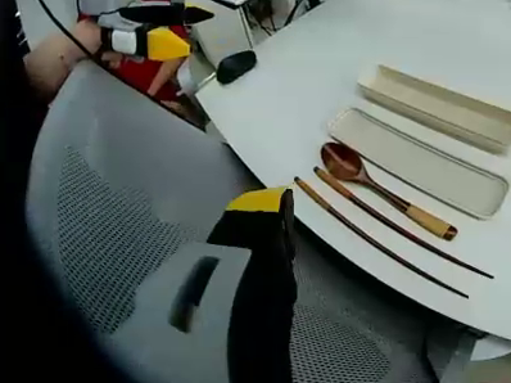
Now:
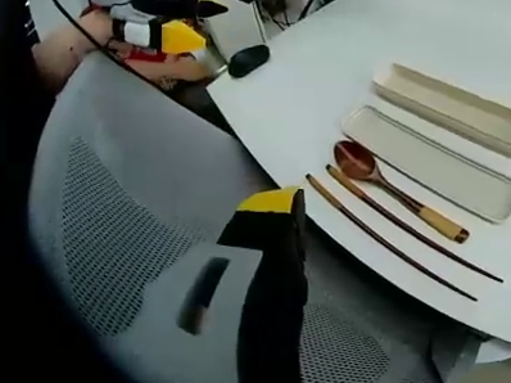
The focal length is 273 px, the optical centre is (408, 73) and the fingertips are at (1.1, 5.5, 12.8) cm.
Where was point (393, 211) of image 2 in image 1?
[380, 210]
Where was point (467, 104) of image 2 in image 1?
[453, 104]
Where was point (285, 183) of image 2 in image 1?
[274, 185]
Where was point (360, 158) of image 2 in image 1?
[347, 159]
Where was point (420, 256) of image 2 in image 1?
[409, 254]
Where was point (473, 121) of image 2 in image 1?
[458, 120]
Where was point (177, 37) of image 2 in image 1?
[163, 44]
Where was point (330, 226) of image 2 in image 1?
[319, 227]
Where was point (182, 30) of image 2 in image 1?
[168, 37]
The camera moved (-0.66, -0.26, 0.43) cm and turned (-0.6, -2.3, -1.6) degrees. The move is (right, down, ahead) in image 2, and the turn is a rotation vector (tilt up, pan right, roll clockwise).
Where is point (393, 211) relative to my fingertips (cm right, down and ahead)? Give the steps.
In image 1: (380, 210)
Lens distortion: too large to triangulate
Depth ≈ 26.5 cm
Right of the camera ≈ -1.6 cm
Down from the camera ≈ 14.7 cm
Offset = (right, down, depth) − fingertips = (-1.6, 14.7, 26.5) − (1.1, 5.5, 12.8) = (-2.7, 9.2, 13.7) cm
Is that point where the fingertips would close? no
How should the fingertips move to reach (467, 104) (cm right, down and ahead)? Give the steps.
In image 1: (453, 104)
Lens distortion: small
Without the rotation = (453, 104) rotated by (0.6, 2.3, 1.6) degrees = (463, 103)
Parallax in x = 463 − 467 = -4 px, too small to triangulate
Depth ≈ 36.2 cm
Right of the camera ≈ 8.0 cm
Down from the camera ≈ 4.2 cm
Offset = (right, down, depth) − fingertips = (8.0, 4.2, 36.2) − (1.1, 5.5, 12.8) = (6.9, -1.3, 23.4) cm
Is that point where the fingertips would close? no
